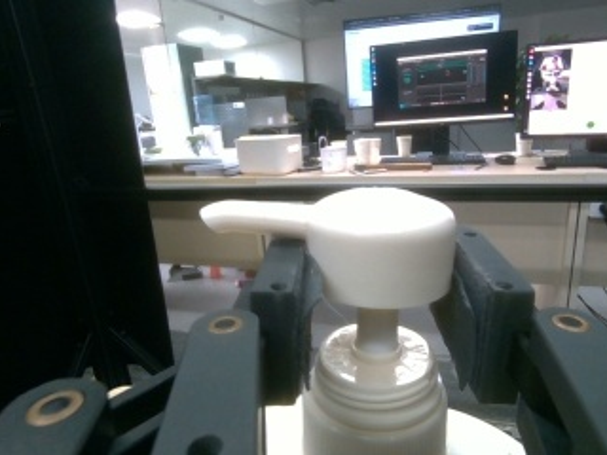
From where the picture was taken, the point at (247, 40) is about 468 cm away.
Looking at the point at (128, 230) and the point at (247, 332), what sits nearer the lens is the point at (247, 332).
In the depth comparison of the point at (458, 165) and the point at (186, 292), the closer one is the point at (458, 165).
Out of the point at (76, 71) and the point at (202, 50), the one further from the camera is the point at (202, 50).
